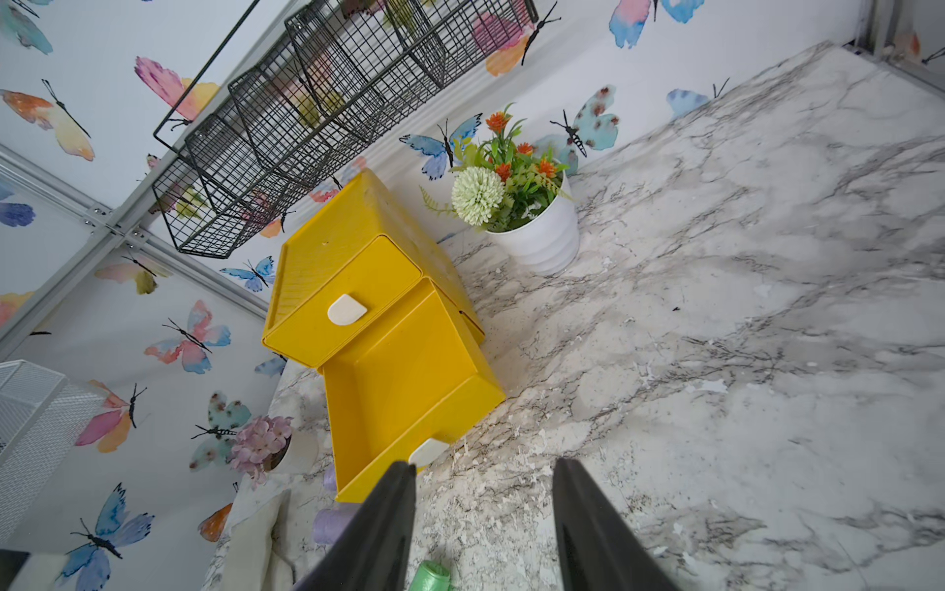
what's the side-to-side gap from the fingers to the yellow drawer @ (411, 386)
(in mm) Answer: 81mm left
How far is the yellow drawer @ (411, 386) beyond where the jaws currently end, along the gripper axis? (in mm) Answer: 255mm
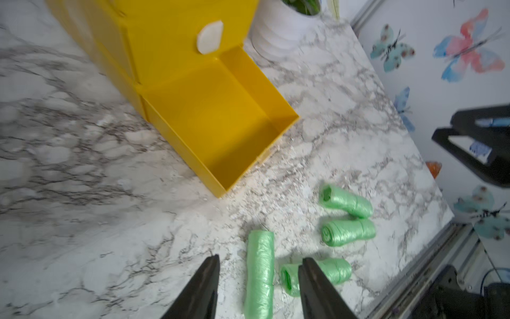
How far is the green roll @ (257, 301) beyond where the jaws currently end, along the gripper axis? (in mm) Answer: 63mm
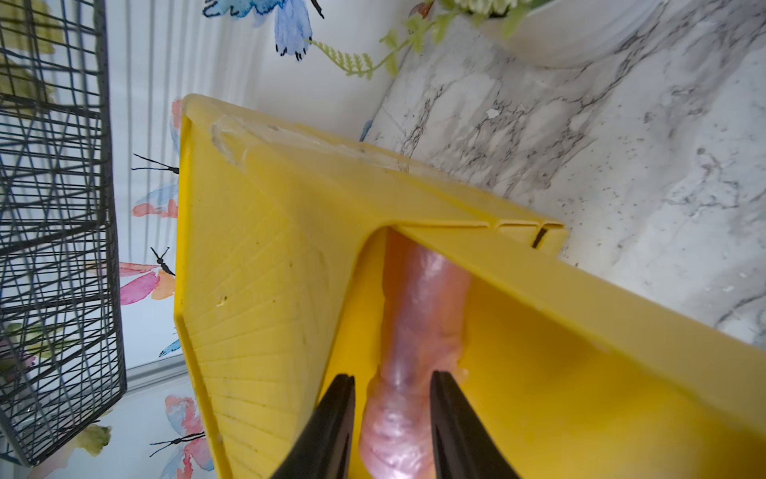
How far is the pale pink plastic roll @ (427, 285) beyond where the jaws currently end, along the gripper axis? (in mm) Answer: 18mm
